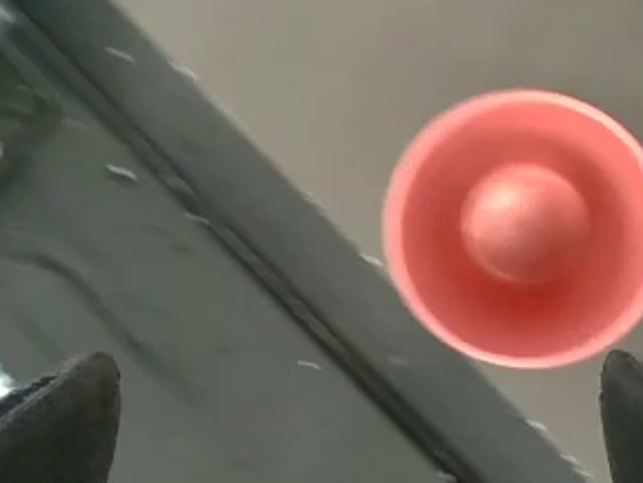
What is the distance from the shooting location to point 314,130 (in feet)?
1.201

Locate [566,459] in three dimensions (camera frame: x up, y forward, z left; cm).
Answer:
(-8.8, 34.6, -9.9)

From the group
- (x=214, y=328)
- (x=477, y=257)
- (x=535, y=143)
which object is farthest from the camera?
(x=214, y=328)

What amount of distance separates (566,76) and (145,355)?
0.210 meters

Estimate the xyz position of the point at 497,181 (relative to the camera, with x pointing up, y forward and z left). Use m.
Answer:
(0.024, 0.345, -0.070)

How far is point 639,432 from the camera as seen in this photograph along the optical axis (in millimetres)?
124

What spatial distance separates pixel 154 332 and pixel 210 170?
2.93 inches

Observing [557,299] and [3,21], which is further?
[3,21]

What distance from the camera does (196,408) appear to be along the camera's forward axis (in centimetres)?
37.6

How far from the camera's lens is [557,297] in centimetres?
31.9

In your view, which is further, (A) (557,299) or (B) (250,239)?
(B) (250,239)

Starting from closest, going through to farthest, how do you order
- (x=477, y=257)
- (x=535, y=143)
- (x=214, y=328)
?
(x=535, y=143)
(x=477, y=257)
(x=214, y=328)

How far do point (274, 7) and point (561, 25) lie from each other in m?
0.118

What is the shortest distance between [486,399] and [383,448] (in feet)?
0.154

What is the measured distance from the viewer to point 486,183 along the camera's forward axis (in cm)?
34.6

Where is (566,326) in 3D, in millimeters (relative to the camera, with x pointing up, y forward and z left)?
(-27, 272, -78)

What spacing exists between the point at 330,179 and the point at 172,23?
96 mm

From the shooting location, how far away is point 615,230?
11.66 inches

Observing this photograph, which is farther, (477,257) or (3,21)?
(3,21)

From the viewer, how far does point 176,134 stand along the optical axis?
390 millimetres

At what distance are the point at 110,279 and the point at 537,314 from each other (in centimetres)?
18.6

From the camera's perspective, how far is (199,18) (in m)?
0.376

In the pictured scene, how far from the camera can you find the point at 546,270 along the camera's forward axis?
13.47 inches
